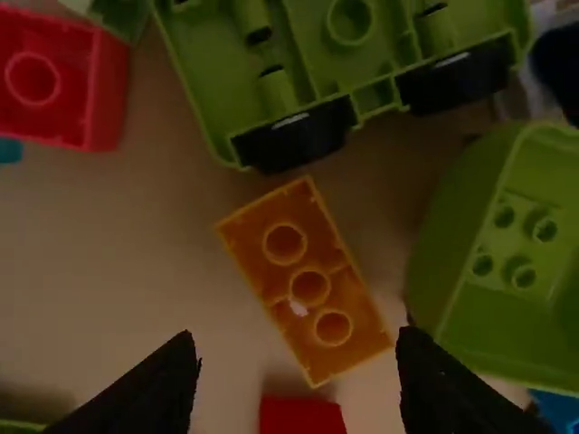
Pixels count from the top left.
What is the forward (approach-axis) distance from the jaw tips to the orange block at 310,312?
Estimated 20 mm.
